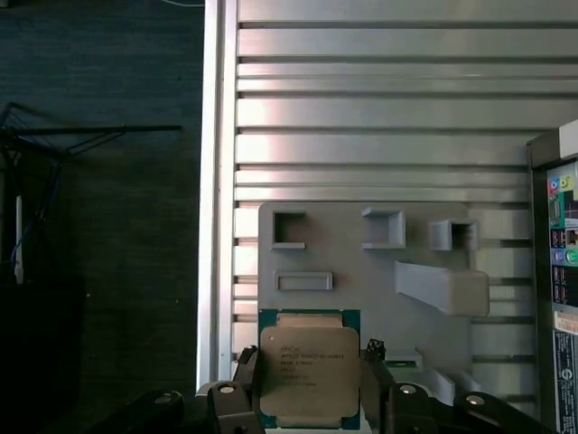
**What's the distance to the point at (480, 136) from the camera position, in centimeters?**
Roughly 38 cm.

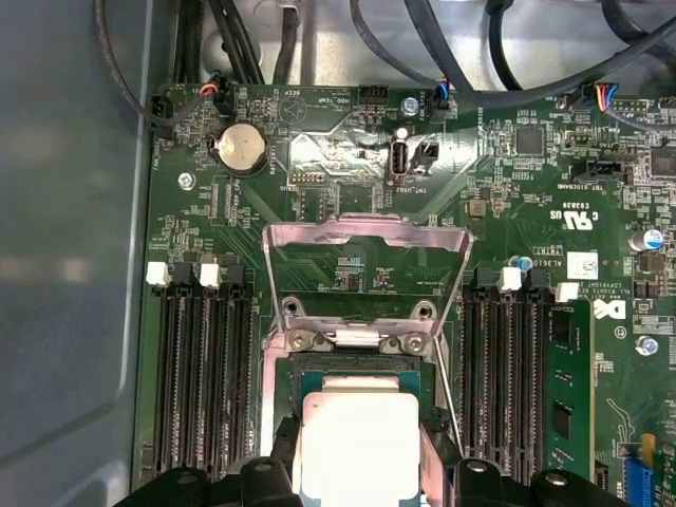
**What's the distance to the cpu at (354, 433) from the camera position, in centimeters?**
Roughly 15 cm.

